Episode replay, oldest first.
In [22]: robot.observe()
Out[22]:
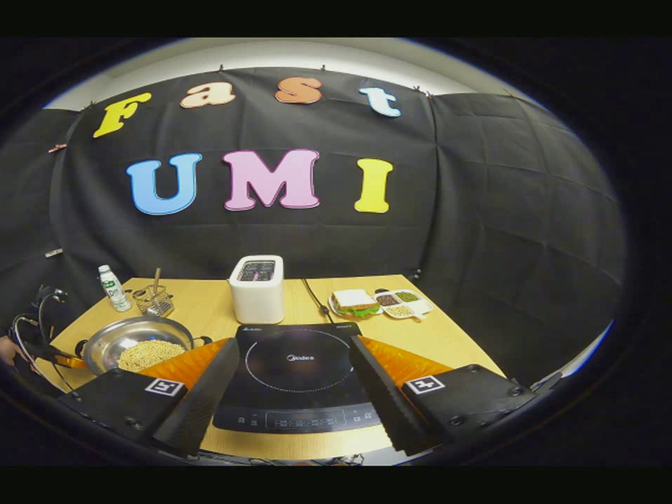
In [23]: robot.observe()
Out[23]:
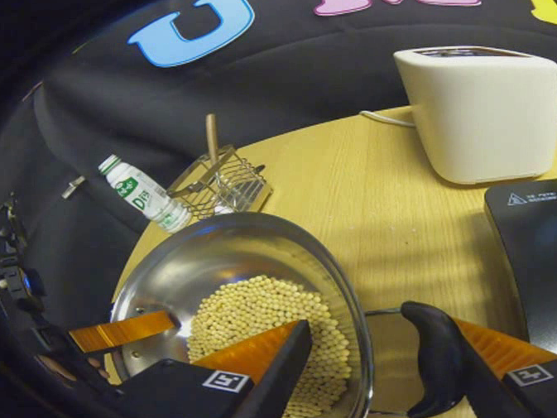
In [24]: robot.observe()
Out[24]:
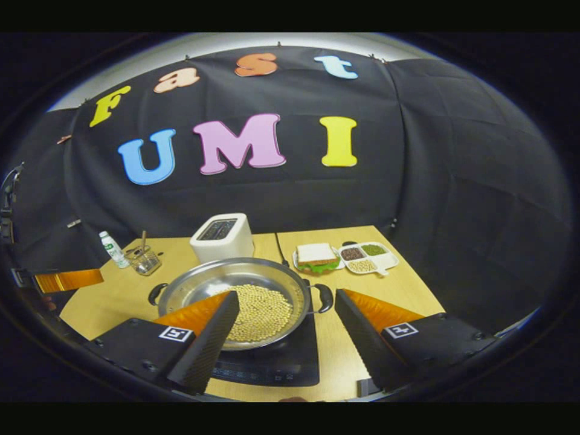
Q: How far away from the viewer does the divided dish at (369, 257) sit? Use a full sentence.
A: The distance between the lens and the divided dish at (369, 257) is 473 millimeters.
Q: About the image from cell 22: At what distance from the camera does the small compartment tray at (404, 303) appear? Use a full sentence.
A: The camera sees the small compartment tray at (404, 303) at a depth of 607 millimeters.
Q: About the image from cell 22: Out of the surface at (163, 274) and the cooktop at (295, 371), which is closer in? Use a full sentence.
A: Of the surface at (163, 274) and the cooktop at (295, 371), the one in front from the camera's view is the cooktop at (295, 371).
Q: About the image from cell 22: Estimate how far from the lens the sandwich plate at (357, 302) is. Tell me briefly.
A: The sandwich plate at (357, 302) sits 539 millimeters from the camera.
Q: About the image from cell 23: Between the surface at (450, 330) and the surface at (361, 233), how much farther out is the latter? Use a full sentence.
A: From the viewpoint, the surface at (361, 233) is farther than the surface at (450, 330) by approximately 165 millimeters.
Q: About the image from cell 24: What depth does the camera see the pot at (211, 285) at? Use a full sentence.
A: From the lens, the pot at (211, 285) is about 347 millimeters away.
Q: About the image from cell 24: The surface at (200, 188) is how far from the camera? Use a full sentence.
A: The distance between the lens and the surface at (200, 188) is 663 millimeters.
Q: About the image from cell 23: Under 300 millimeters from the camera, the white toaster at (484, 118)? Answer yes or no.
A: Yes
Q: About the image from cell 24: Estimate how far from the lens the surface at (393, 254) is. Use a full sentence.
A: From where the picture was taken, the surface at (393, 254) is about 466 millimeters away.
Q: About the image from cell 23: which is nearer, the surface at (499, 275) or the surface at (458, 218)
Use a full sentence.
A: Of the surface at (499, 275) and the surface at (458, 218), the lower depth value goes to the surface at (499, 275).
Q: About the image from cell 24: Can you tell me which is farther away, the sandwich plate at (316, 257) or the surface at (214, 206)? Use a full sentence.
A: Looking at the sandwich plate at (316, 257) and the surface at (214, 206), the one further back is the surface at (214, 206).
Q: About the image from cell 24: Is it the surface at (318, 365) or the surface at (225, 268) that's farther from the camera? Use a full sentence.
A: Of the surface at (318, 365) and the surface at (225, 268), the one farther from the camera is the surface at (225, 268).
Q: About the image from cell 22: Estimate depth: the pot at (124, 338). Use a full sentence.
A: The distance from the camera to the pot at (124, 338) is 237 millimeters.
